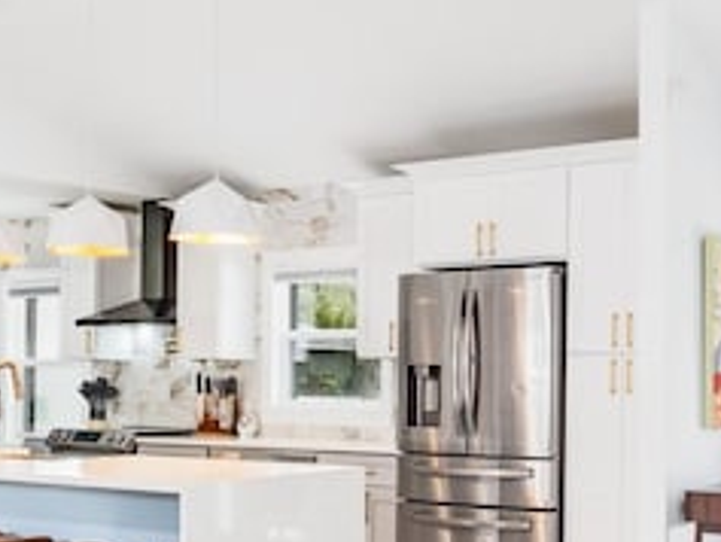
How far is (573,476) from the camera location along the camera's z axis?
18.6ft

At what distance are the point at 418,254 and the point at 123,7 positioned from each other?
184 cm

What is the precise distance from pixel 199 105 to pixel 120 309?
1725 millimetres

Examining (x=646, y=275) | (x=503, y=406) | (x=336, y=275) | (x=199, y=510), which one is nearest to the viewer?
(x=199, y=510)

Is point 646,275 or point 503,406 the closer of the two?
point 646,275

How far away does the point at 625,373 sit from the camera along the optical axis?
18.2 feet

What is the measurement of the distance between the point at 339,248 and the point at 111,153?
1538mm

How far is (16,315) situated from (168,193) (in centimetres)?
195

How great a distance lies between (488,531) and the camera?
5.82 m

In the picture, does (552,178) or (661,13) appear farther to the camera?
(552,178)

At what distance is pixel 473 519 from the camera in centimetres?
587

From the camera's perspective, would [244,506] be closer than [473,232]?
Yes

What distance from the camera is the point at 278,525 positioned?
14.4 ft

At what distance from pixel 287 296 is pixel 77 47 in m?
2.00

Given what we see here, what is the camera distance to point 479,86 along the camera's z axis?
613 cm

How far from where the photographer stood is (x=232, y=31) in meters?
6.13

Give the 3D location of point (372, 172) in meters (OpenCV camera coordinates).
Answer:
(0.09, -0.57, 7.22)

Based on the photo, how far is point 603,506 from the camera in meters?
5.57

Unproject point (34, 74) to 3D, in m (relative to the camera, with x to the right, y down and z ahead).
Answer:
(-1.75, -1.05, 6.97)

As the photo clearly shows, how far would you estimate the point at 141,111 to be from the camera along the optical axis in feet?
23.6

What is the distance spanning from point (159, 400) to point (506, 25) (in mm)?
3961

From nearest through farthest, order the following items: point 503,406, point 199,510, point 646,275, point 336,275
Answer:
point 199,510 → point 646,275 → point 503,406 → point 336,275

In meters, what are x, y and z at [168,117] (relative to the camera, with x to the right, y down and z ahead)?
(-1.07, -0.86, 7.19)
